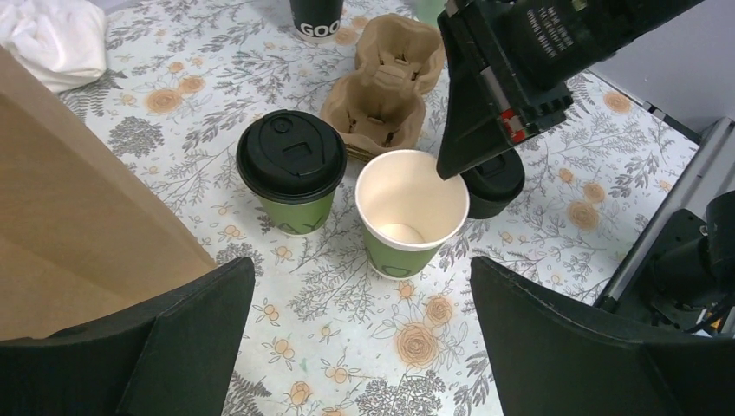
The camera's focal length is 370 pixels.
the depth at the point at (547, 26)?
Answer: ~0.201 meters
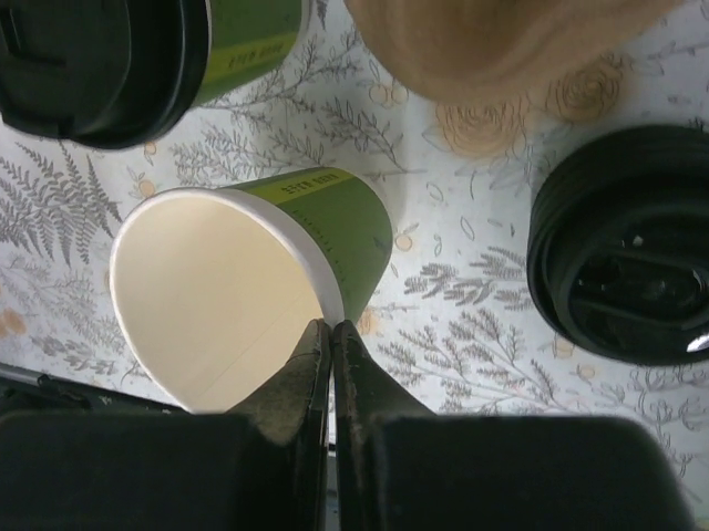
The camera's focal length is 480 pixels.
the depth at the point at (483, 274)?
Answer: ~0.252 meters
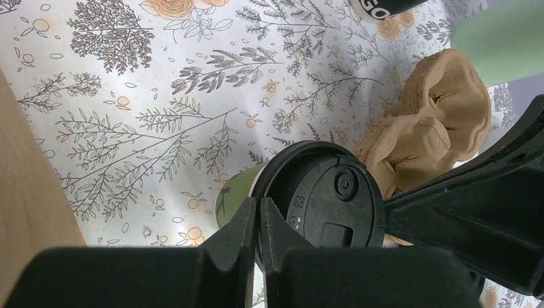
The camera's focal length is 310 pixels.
the depth at the point at (372, 302)?
Answer: ~0.030 meters
